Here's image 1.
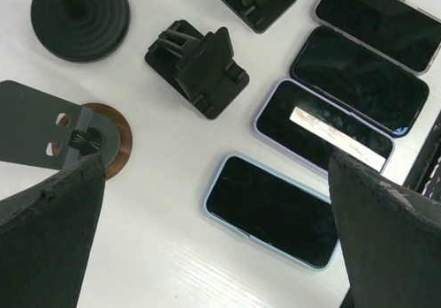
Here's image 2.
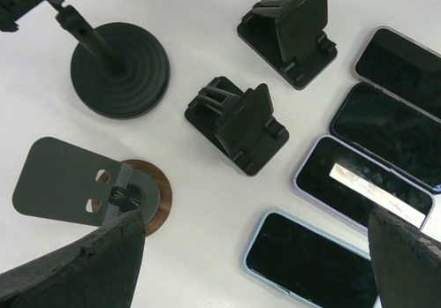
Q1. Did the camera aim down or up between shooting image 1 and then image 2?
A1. up

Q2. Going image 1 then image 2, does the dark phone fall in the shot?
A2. yes

